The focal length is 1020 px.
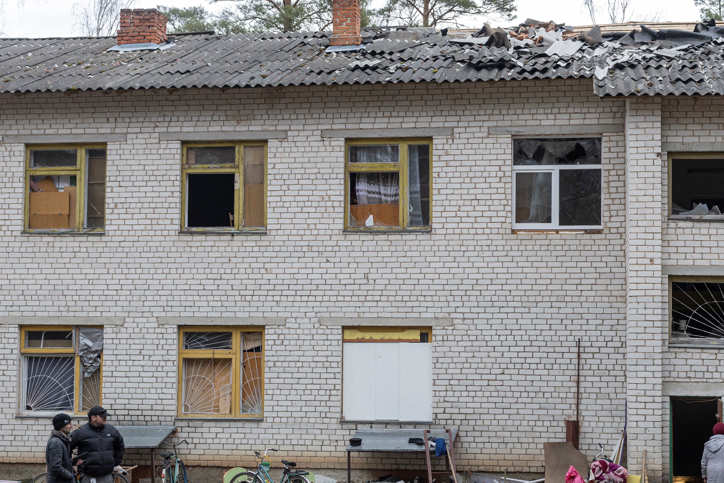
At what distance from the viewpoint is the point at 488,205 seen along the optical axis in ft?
51.5

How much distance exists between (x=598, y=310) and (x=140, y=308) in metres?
7.20

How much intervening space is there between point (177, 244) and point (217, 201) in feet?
3.09

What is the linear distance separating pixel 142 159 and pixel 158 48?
3.31 metres

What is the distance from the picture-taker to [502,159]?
15.7 metres

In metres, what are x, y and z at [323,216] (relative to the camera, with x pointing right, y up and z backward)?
(-0.59, 0.40, -16.12)

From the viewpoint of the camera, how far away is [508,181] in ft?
51.4

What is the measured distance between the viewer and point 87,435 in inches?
450

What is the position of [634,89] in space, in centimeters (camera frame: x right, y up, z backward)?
(396, 222, -1461)

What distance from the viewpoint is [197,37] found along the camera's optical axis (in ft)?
66.5

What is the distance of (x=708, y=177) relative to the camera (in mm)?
15186

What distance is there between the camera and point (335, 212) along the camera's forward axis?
16106 millimetres

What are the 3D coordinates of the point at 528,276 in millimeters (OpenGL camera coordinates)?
(2567, -545, -15497)

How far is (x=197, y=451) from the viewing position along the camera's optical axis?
16.1 m

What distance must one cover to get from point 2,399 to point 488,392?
7813mm

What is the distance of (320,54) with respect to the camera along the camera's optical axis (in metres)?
17.6

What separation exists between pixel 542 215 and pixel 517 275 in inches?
40.7

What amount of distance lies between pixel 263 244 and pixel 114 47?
5817mm
